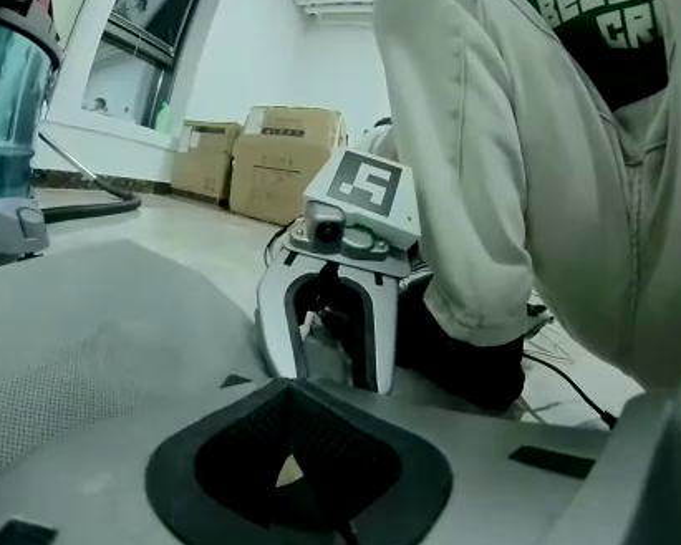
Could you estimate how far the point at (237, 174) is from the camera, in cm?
123.7 cm
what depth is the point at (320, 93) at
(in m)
2.433 m
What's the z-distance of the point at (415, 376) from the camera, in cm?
27.9 cm
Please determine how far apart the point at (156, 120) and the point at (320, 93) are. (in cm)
182.1 cm
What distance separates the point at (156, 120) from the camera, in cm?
131.6 cm
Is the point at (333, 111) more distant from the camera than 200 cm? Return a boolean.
false
